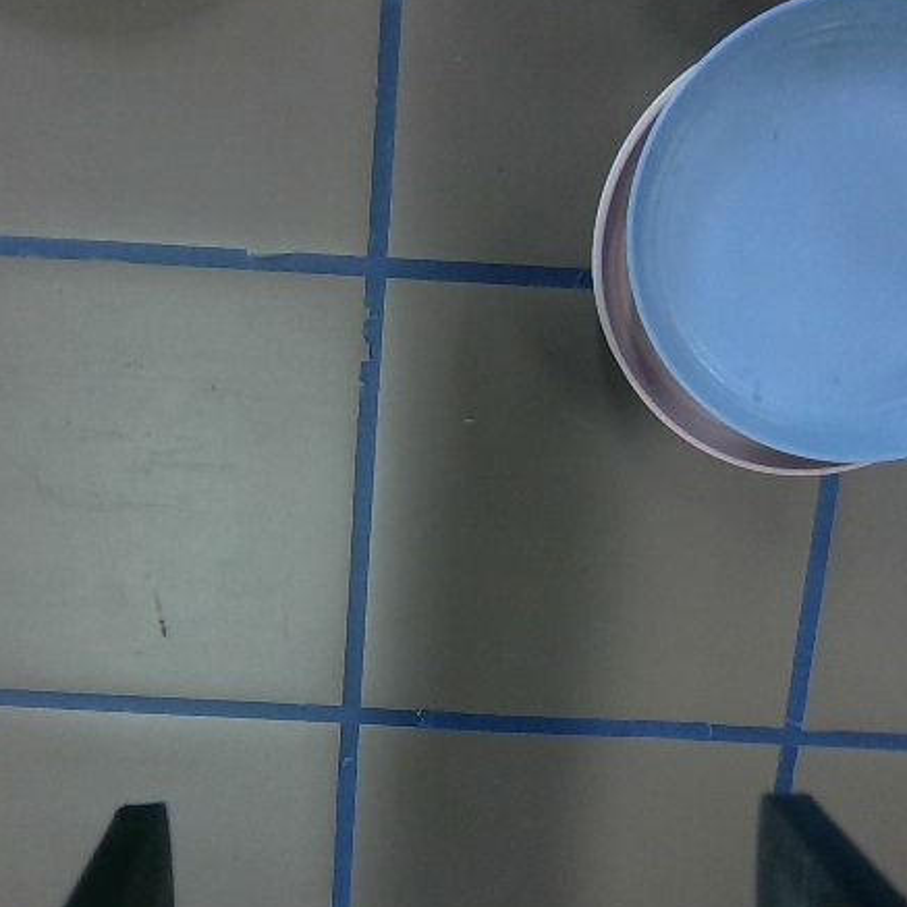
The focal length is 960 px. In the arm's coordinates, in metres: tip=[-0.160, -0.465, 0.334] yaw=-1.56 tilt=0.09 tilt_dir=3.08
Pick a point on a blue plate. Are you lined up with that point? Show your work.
Blue plate: at (837, 221)
Going straight down, the gripper lands at: (411, 453)
Offset right in the image ≈ 0.188 m
Offset up in the image ≈ 0.113 m
Image right, in the arm's axes = (cos(yaw), sin(yaw)) = (cos(-1.56), sin(-1.56)) = (0.011, -1.000)
Image up, in the arm's axes = (-sin(yaw), cos(yaw)) = (1.000, 0.011)
Move = offset right × image right + offset up × image up = 0.188 × (0.011, -1.000) + 0.113 × (1.000, 0.011) = (0.115, -0.187) m
Goal = tip + move = (-0.160, -0.465) + (0.115, -0.187) = (-0.045, -0.652) m
Length of the move = √(0.115² + (-0.187)²) = 0.220 m
Lined up (within 0.02 m)? 0.220 ≥ 0.02, so no
